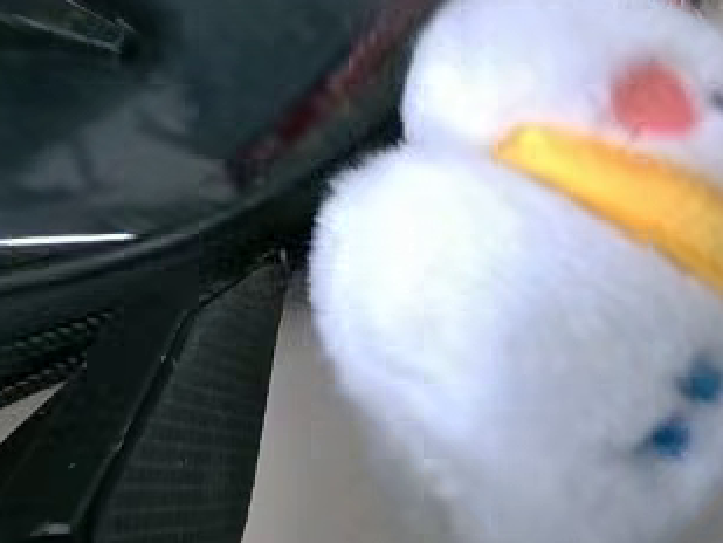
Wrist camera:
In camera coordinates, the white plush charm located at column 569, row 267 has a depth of 0.08 meters.
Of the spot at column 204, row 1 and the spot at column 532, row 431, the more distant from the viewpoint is the spot at column 204, row 1.
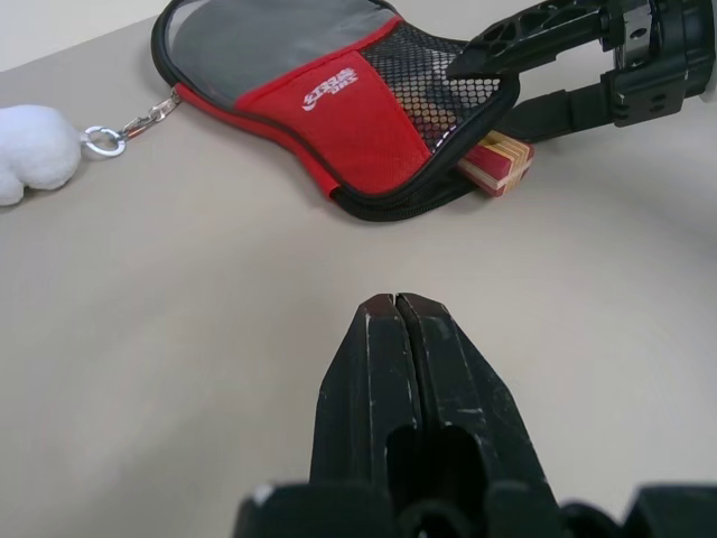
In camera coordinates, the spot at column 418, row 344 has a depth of 0.07 meters.
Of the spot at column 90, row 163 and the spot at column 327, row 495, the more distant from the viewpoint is the spot at column 90, row 163.
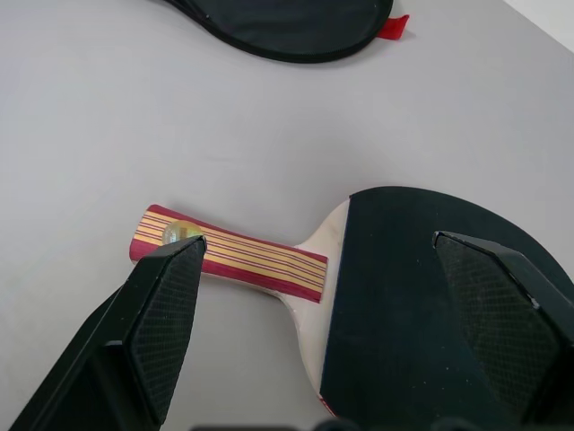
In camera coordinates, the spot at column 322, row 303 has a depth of 0.17 meters.
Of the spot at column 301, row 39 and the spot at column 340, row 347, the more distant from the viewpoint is the spot at column 301, row 39.
